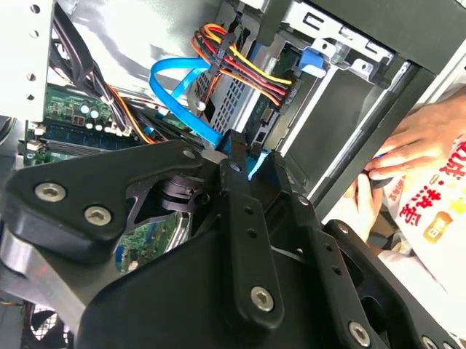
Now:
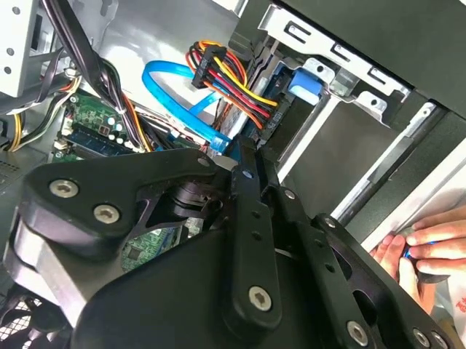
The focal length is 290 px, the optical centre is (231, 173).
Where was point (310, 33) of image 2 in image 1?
[323, 21]
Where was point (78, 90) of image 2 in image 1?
hidden
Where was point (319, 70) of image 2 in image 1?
[324, 47]
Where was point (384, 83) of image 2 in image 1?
[376, 53]
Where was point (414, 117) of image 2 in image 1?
[395, 75]
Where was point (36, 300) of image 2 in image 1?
hidden
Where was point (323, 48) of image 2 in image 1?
[333, 32]
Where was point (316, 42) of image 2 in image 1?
[328, 28]
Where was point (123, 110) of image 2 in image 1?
[111, 100]
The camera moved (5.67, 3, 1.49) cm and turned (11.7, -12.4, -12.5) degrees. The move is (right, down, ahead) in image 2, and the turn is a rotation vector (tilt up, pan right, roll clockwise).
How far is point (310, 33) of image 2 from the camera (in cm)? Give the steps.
In image 1: (323, 21)
Lens distortion: small
Without the rotation = (323, 21) rotated by (-11.7, 12.4, 12.5) degrees = (414, 108)
Disparity in x = 414 − 310 = 104 px
Pixels from centre = 414 − 231 = 183 px
Depth = (focal length × move right − pixels from centre × move ahead) / disparity = (290 × 5.67 − 183 × 1.49) / 104 = (1644.3 − 272.67) / 104 = 1371.63 / 104 = 13.2 cm
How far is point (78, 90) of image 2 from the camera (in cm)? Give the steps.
In image 1: hidden, so can't triangulate
Depth ≈ 29.8 cm
